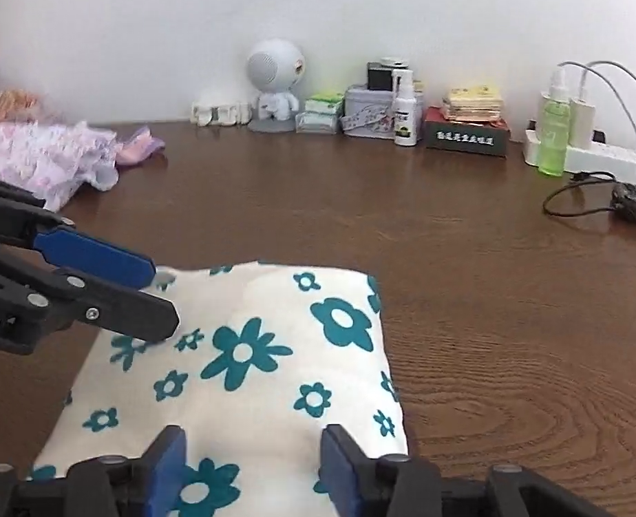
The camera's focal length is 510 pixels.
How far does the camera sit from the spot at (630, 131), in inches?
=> 24.4in.
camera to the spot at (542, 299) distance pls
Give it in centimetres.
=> 32.8cm.
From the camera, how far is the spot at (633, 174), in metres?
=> 0.543m.
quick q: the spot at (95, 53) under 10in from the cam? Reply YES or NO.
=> NO.
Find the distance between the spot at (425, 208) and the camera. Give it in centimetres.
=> 46.2cm.
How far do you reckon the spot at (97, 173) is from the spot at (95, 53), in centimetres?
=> 42.2cm.
